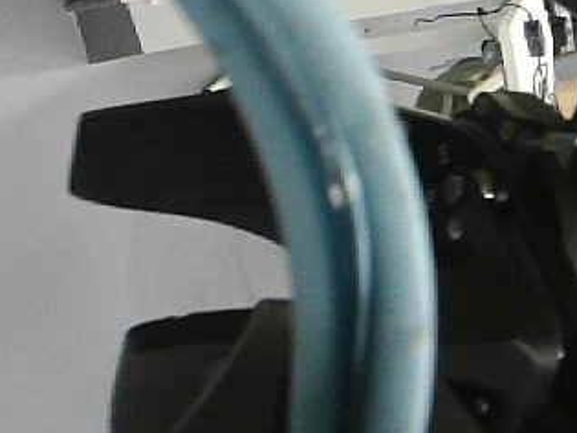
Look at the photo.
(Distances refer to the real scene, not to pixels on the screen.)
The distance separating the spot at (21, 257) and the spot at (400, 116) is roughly 138.9 cm.
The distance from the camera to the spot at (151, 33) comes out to 163.4 cm.
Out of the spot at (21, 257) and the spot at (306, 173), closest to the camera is the spot at (306, 173).
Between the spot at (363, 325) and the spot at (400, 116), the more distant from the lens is the spot at (400, 116).
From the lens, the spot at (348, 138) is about 8.0 cm away.
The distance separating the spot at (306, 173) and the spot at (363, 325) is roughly 1.5 cm.
